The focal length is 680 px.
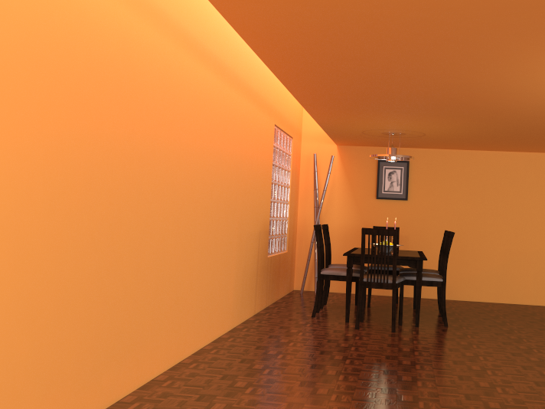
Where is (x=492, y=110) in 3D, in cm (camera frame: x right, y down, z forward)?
(162, -69, 490)

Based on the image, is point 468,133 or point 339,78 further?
point 468,133

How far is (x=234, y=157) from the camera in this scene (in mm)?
4950

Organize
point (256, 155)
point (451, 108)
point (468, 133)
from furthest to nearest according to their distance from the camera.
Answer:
point (468, 133) → point (256, 155) → point (451, 108)

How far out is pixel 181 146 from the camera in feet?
12.4

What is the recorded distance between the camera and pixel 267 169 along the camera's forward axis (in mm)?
6129

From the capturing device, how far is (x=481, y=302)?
24.7ft

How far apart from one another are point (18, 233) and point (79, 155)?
18.6 inches

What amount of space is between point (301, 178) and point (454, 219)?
183 centimetres

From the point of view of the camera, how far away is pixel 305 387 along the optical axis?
3.46 m

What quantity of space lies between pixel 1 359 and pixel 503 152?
646 cm

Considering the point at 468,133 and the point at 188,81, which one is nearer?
the point at 188,81

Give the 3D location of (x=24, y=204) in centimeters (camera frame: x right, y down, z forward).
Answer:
(-81, 0, 229)

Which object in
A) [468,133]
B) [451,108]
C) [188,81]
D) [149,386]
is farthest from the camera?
[468,133]

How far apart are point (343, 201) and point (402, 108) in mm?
2933

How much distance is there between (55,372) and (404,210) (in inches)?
225

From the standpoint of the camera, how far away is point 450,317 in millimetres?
6209

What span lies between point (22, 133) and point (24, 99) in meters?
0.11

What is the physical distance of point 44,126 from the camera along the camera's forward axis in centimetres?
238

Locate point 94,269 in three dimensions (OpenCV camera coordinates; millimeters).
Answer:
(-720, 262, 2820)

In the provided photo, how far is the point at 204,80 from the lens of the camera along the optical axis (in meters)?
4.15

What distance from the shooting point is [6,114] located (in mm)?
2162

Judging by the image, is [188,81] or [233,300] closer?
[188,81]
